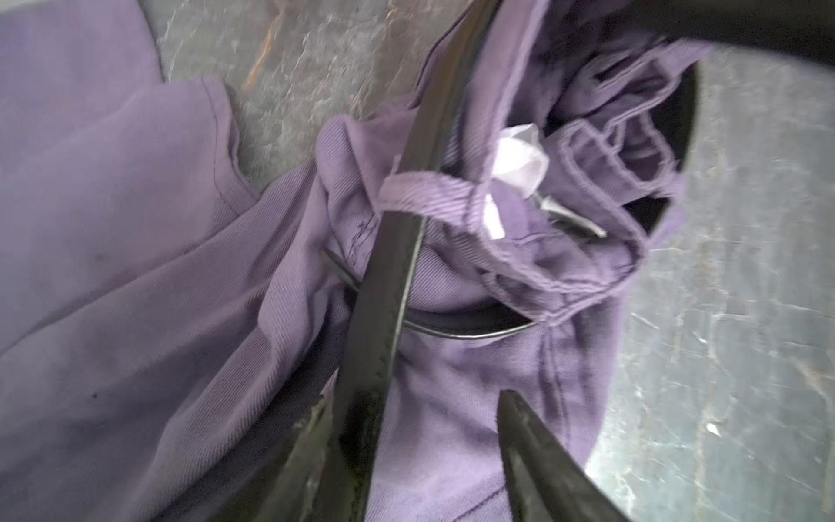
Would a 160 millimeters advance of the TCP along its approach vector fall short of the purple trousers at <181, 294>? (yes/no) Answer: no
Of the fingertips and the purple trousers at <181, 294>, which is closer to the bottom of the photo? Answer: the fingertips
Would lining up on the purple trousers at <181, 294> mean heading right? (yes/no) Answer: no
